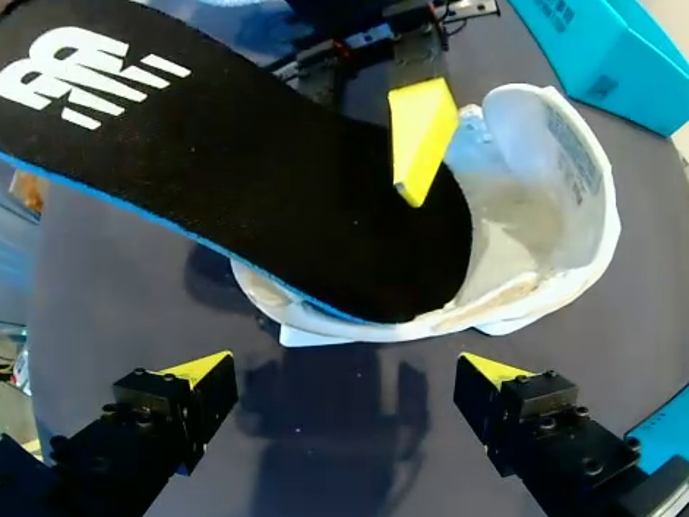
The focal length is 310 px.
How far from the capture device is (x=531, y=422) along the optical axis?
56 mm

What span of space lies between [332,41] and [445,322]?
0.14 metres

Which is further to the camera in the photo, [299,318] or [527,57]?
[527,57]

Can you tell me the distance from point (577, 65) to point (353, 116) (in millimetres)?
303

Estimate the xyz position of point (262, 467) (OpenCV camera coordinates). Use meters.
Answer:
(-0.060, 0.155, 0.184)

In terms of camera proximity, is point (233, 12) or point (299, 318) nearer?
point (299, 318)

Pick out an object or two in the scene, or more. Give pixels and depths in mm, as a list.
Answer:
- black insole (196, 166): 67 mm

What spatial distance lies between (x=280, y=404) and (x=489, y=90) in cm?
35.4

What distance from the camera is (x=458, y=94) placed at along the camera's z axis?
26.5 cm

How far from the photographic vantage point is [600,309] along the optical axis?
21.6cm

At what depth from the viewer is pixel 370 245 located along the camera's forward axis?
108 millimetres

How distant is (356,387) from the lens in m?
0.20

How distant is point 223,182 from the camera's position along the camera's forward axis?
72 mm

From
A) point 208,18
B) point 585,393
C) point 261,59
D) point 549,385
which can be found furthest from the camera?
point 208,18

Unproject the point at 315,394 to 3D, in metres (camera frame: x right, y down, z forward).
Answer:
(-0.020, 0.095, 0.200)

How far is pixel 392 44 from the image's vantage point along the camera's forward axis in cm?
10.9

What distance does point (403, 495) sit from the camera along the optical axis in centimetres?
18.0

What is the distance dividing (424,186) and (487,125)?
55 millimetres
